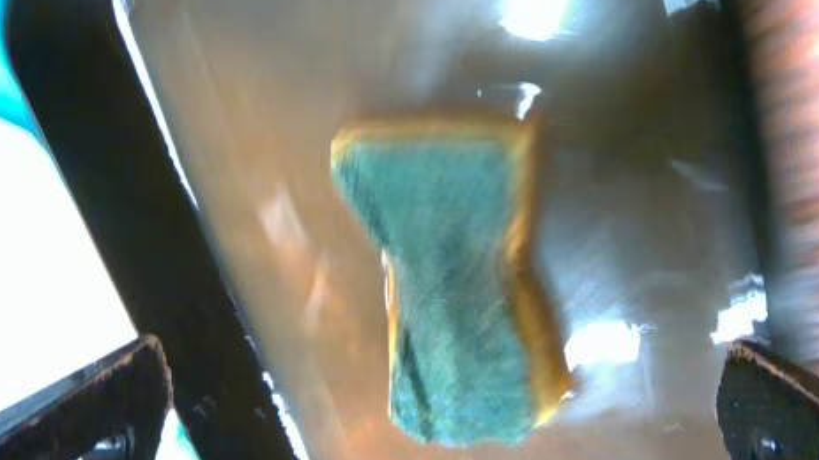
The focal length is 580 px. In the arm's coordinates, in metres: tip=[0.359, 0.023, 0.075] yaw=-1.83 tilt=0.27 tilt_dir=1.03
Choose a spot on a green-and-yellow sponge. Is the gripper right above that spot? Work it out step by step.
Green-and-yellow sponge: at (455, 285)
Where the gripper would land: (502, 216)
Gap right in the picture ≈ -0.011 m
Gap up in the picture ≈ -0.021 m
Picture right, in the arm's axes = (cos(yaw), sin(yaw)) = (cos(-1.83), sin(-1.83)) = (-0.256, -0.967)
Picture up, in the arm's axes = (-sin(yaw), cos(yaw)) = (0.967, -0.256)
Move = gap right × picture right + gap up × picture up = -0.011 × (-0.256, -0.967) + (-0.021) × (0.967, -0.256) = (-0.017, 0.016) m
Goal = tip + move = (0.359, 0.023) + (-0.017, 0.016) = (0.342, 0.039) m
Distance to move = √((-0.017)² + 0.016²) = 0.023 m
Lined up (within 0.02 m)? 0.023 ≥ 0.02, so no
